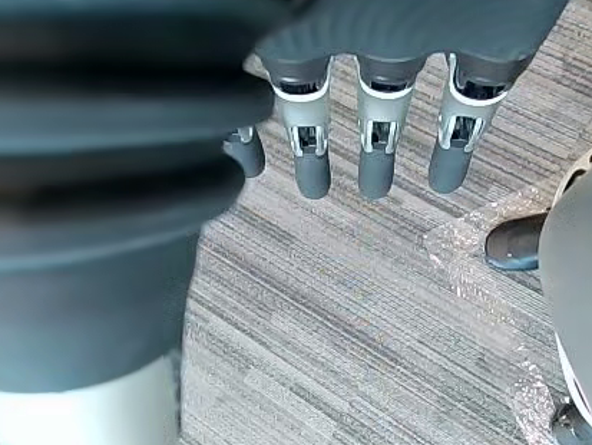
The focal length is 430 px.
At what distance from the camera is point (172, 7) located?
0.052 metres

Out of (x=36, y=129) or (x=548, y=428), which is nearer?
(x=36, y=129)

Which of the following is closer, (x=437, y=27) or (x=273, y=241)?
(x=437, y=27)

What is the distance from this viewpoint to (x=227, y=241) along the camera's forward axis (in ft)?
2.205

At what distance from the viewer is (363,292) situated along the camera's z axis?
59.2 centimetres

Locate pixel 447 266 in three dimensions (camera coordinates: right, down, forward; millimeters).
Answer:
(201, 58, 555)

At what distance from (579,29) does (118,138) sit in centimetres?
63.5

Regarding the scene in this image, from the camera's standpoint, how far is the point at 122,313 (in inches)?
2.43

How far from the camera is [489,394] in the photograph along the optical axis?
520 millimetres

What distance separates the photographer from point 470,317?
537mm

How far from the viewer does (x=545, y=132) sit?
0.526 metres

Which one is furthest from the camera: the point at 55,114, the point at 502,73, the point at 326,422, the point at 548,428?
the point at 326,422

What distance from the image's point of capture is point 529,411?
0.501 m

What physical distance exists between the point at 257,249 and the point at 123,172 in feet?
1.963

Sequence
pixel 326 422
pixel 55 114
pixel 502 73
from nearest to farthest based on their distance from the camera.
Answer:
pixel 55 114 < pixel 502 73 < pixel 326 422

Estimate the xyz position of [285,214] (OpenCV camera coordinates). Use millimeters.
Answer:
(-14, -10, 643)

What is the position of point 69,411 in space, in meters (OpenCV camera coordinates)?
(-0.032, 0.027, 0.062)

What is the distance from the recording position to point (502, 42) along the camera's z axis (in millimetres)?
82

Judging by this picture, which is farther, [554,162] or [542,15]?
[554,162]

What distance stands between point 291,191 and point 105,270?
59.0cm

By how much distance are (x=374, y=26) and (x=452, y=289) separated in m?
0.522

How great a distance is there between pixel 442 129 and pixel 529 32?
0.217 feet

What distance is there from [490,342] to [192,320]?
17.34 inches
